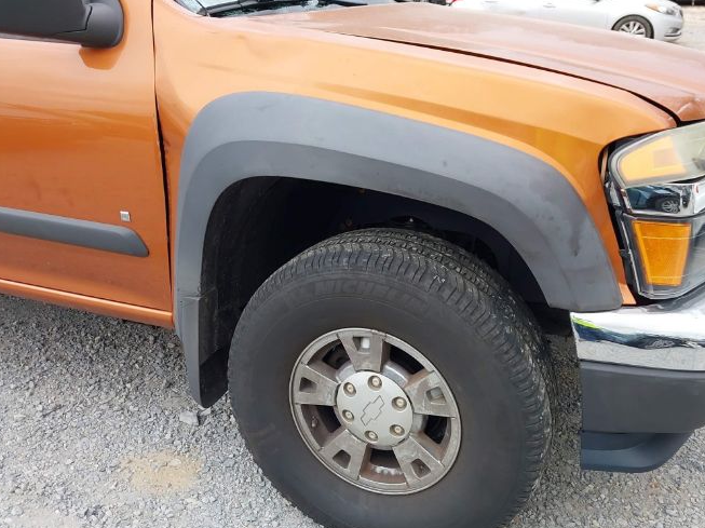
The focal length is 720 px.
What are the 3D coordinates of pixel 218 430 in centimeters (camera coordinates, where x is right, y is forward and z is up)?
(-48, 264, -59)

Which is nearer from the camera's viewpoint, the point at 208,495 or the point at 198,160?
the point at 198,160

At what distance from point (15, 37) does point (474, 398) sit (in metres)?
1.70

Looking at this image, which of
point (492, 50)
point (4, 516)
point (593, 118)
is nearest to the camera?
point (593, 118)

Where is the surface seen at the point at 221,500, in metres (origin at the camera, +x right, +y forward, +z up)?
(-0.41, 2.30, -0.74)

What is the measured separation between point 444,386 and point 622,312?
1.52 feet

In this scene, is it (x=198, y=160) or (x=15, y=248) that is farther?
(x=15, y=248)

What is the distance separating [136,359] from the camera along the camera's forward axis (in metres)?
3.06

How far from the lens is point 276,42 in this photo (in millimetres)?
1868

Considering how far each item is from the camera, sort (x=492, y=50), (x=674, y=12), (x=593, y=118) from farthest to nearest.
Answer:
(x=674, y=12) → (x=492, y=50) → (x=593, y=118)

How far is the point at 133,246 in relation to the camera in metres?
2.17

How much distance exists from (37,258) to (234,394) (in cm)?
86

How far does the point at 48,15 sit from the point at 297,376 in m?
1.14

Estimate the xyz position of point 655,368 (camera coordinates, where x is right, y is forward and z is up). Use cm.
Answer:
(70, 165, -24)

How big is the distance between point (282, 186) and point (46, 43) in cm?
80

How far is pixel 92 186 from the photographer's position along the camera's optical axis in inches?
84.2

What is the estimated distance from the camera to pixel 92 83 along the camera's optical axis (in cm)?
204

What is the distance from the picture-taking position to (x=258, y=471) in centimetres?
243

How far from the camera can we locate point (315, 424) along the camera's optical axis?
2075mm

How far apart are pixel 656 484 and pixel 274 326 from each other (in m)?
1.36

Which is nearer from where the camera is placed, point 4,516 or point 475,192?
point 475,192

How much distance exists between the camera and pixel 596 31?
2.49 meters

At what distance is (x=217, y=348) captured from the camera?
2.22 m
